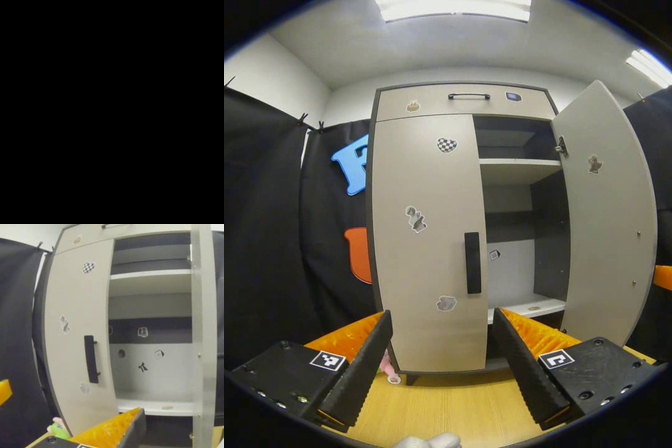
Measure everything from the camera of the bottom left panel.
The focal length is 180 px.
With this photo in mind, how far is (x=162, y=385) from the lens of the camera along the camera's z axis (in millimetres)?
784

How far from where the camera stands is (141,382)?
82.6 cm

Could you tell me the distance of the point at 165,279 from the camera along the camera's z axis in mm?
493

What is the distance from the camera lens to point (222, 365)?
0.815 metres

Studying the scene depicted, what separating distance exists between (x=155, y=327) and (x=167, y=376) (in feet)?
0.903

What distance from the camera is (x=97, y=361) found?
51.4 cm

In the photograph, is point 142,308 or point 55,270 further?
point 142,308

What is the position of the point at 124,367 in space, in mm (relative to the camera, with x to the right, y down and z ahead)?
(57, 178, 854)

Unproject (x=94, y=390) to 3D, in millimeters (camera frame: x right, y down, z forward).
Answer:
(-68, 192, 534)

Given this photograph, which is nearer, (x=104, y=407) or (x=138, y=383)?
(x=104, y=407)

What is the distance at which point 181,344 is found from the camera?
2.418 ft

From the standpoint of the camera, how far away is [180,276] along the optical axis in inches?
17.55

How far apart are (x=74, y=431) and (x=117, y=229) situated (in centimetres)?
86.1

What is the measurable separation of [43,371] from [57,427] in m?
0.575

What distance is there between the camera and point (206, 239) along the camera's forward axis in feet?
0.505

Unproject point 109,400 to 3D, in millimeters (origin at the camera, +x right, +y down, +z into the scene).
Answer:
(-23, 227, 518)

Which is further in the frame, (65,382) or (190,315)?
(190,315)

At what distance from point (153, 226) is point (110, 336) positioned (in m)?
0.595

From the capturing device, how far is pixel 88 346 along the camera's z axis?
479 millimetres

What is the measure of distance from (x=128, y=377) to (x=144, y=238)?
2.303ft

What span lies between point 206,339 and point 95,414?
1.703 feet
